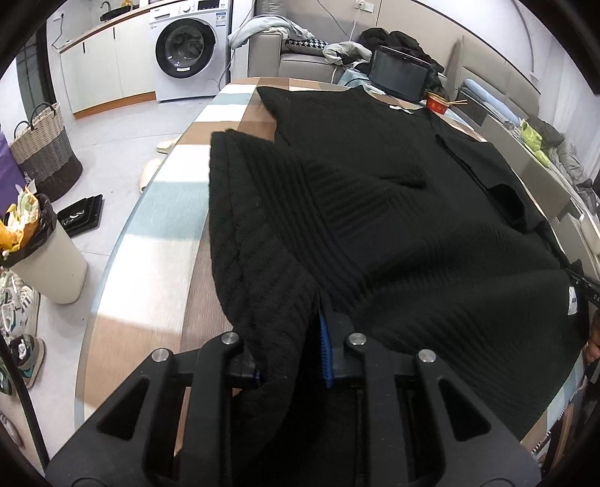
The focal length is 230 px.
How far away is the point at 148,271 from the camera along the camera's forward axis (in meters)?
0.141

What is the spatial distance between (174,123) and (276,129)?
60.29 inches

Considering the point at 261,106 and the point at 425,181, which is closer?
the point at 425,181

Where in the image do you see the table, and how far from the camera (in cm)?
(157, 239), 15.9 cm

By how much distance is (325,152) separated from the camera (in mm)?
242

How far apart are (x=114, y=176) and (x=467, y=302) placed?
1445 millimetres

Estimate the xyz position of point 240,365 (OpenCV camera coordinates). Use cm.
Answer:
(-1.8, 4.5, 7.1)

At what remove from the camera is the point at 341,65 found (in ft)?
4.067

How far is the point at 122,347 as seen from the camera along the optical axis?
10.5 cm

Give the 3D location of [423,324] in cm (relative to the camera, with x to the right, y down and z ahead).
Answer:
(8.4, 5.6, 12.4)

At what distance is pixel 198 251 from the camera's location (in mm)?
158

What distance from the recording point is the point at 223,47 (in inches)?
50.42

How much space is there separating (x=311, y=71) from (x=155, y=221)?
1.591 meters

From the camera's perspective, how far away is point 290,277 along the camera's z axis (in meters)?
0.113

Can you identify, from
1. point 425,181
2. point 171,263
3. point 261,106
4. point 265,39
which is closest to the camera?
point 171,263

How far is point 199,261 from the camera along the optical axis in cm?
15.3

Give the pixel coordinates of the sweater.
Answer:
(412, 209)

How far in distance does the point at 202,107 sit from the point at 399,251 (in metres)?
1.890

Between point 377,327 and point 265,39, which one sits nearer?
point 377,327
